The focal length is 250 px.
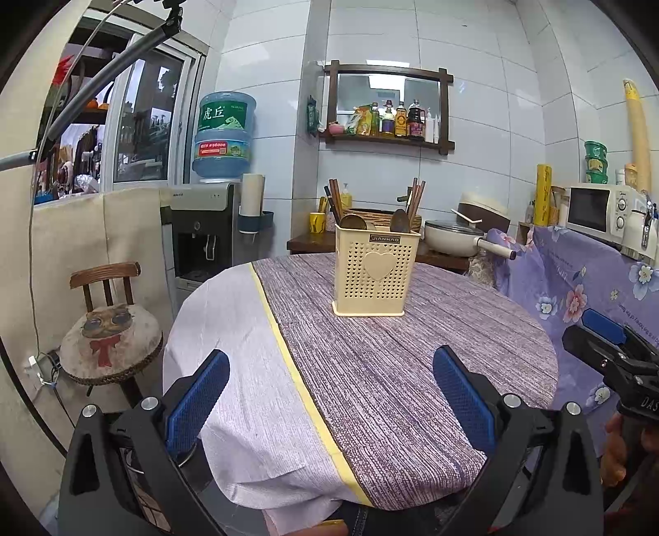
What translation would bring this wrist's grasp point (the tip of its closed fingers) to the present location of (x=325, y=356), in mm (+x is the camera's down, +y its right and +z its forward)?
(70, -6, 194)

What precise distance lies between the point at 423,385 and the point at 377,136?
4.208 feet

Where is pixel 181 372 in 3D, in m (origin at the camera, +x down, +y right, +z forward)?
(0.121, -0.188, 0.263)

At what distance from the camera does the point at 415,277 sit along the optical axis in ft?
2.238

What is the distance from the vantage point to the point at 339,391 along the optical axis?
0.262m

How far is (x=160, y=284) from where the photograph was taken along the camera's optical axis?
92.2 centimetres

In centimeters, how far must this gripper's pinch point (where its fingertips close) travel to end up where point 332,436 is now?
13.4

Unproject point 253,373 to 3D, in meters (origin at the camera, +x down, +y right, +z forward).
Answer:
(0.116, -0.092, 0.278)

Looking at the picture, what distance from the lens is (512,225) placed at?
123.9cm

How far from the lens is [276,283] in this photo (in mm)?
562

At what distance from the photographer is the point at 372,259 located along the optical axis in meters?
0.409

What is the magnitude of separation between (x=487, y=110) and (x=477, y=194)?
0.558m

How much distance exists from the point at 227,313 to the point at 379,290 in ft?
0.876

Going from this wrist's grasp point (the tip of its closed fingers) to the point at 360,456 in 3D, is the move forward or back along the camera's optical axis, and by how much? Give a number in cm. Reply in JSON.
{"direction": "forward", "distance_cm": 4.9}

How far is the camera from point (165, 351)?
0.310 meters

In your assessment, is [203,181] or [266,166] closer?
[203,181]

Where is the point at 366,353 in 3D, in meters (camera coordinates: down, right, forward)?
(0.106, 0.050, 0.337)

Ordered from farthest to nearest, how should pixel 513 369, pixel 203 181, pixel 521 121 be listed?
pixel 521 121 → pixel 203 181 → pixel 513 369

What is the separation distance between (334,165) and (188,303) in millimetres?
1210

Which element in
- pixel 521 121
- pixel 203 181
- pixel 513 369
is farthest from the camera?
pixel 521 121

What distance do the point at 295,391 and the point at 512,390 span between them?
0.920 ft

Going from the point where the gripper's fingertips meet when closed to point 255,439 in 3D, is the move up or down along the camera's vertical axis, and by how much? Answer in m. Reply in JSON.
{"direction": "down", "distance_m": 0.113}

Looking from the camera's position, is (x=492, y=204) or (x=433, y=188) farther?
(x=433, y=188)

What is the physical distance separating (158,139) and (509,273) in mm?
1611

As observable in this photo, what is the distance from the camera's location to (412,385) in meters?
0.273

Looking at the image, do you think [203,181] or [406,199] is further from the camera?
[406,199]

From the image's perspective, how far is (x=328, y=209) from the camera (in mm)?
1388
